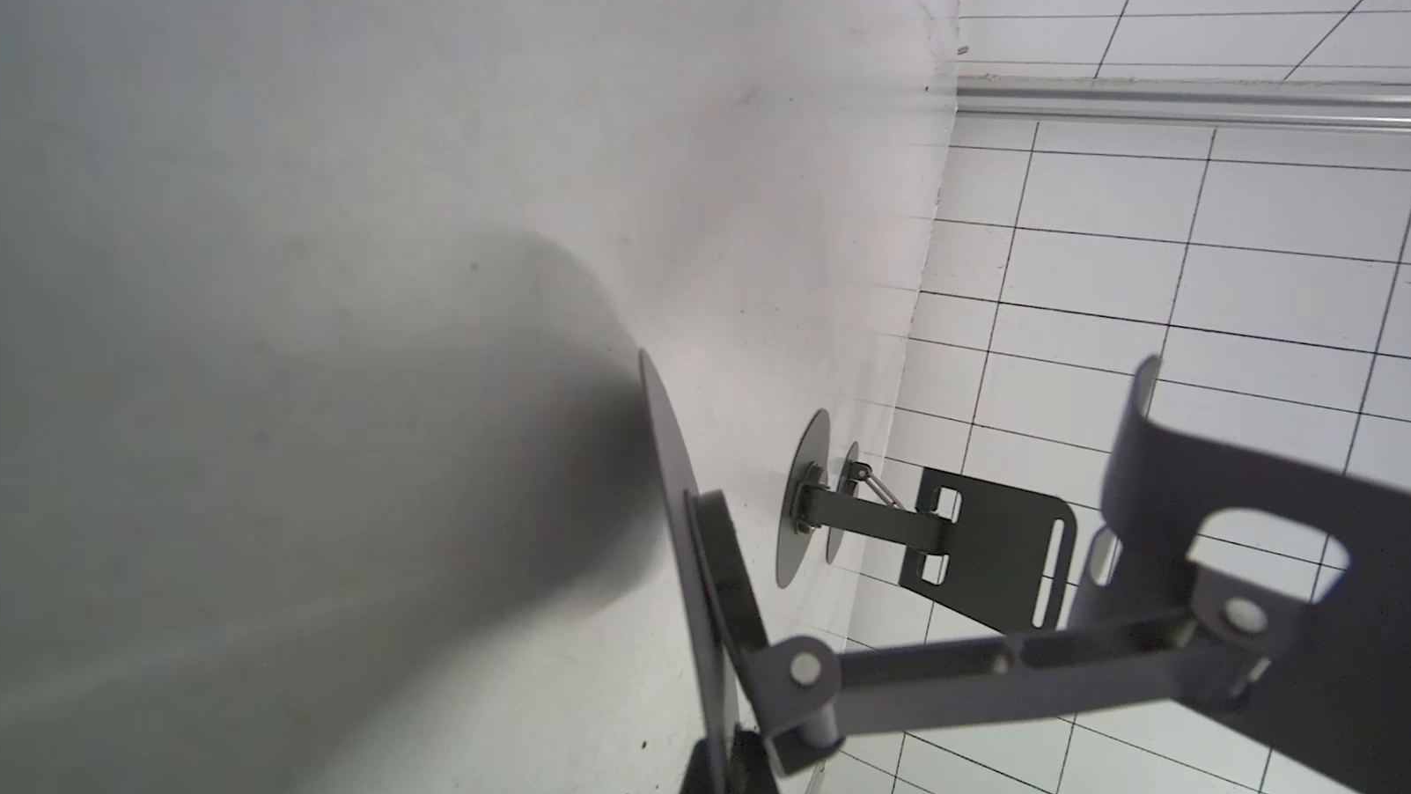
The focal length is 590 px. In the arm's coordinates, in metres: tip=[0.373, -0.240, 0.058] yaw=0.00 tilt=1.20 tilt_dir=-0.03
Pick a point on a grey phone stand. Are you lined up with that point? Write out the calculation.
Grey phone stand: at (929, 680)
Where the gripper would land if it went straight down: (515, 684)
Error right in the image ≈ 0.014 m
Error up in the image ≈ 0.015 m
Image right, in the arm's axes = (cos(yaw), sin(yaw)) = (cos(0.00), sin(0.00)) = (1.000, 0.000)
Image up, in the arm's axes = (-sin(yaw), cos(yaw)) = (0.000, 1.000)
Move = error right × image right + error up × image up = 0.014 × (1.000, 0.000) + 0.015 × (0.000, 1.000) = (0.014, 0.015) m
Target = tip + move = (0.373, -0.240) + (0.014, 0.015) = (0.387, -0.225) m
Length of the move = √(0.014² + 0.015²) = 0.021 m
Lined up (within 0.02 m)? 0.021 ≥ 0.02, so no
